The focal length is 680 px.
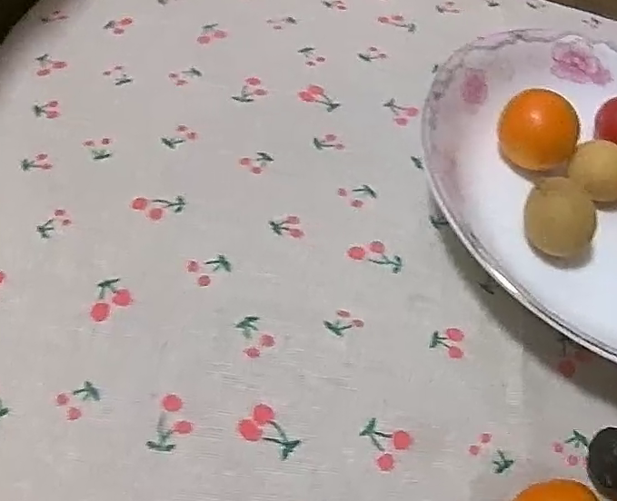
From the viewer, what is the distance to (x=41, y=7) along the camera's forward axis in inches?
12.69

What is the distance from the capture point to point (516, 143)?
0.848 ft

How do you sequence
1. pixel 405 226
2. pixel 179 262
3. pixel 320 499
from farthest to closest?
pixel 405 226, pixel 179 262, pixel 320 499

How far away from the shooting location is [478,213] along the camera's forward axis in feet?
0.812

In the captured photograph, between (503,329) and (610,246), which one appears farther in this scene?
(610,246)

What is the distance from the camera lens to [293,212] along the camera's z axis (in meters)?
0.254

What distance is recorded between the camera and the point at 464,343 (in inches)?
8.93

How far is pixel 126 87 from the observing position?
0.288m

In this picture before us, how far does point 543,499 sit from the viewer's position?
0.171 m

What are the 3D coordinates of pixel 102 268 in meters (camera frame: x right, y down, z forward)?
(-0.072, 0.004, 0.230)

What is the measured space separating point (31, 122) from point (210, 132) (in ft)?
0.255

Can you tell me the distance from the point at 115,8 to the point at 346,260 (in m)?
0.193

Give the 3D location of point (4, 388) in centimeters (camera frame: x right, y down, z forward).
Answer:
(-9.9, 3.9, 20.0)

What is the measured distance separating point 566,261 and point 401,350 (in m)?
0.077

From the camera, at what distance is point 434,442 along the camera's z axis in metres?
0.204

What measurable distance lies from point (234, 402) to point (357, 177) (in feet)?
0.350

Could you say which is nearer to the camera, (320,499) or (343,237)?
(320,499)

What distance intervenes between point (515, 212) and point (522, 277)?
0.109ft

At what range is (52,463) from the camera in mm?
188

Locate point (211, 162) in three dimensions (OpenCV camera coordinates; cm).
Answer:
(-3.9, -3.5, 26.6)

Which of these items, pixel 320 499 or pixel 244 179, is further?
pixel 244 179

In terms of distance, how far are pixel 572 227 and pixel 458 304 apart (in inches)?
1.97

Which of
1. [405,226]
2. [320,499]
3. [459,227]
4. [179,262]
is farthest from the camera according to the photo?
[405,226]
